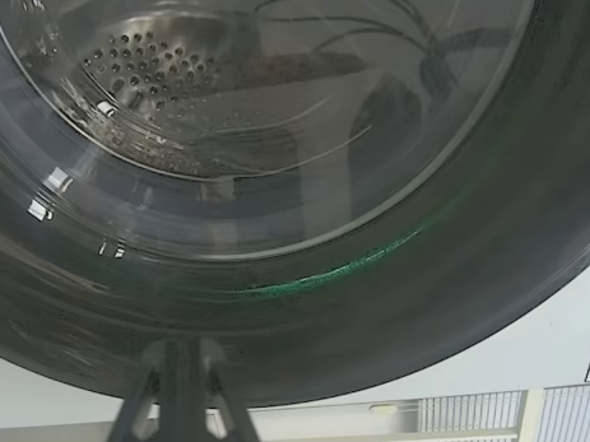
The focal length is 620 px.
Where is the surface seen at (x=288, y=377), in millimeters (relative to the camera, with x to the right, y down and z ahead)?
(-4, 102, 403)

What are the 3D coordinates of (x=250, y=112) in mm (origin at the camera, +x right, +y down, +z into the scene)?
(-29, -67, 407)

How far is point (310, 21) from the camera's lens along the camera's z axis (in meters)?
0.384

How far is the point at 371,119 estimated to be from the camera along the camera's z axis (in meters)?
0.395

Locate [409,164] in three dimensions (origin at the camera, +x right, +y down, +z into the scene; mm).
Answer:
(65, -31, 390)

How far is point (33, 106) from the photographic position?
0.395 m

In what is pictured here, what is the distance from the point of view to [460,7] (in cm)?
36.2

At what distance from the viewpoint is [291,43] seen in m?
0.390

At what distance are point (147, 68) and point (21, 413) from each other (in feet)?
0.894

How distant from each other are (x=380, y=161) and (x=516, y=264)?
0.097 meters

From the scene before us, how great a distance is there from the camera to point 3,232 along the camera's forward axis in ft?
1.215

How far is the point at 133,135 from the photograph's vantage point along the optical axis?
0.411m

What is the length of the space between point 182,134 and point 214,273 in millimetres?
93

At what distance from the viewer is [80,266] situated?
391 mm

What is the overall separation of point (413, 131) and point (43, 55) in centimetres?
23.1

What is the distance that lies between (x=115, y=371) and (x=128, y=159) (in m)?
0.141

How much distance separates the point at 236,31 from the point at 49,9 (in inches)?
4.57

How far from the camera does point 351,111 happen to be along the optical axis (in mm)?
398
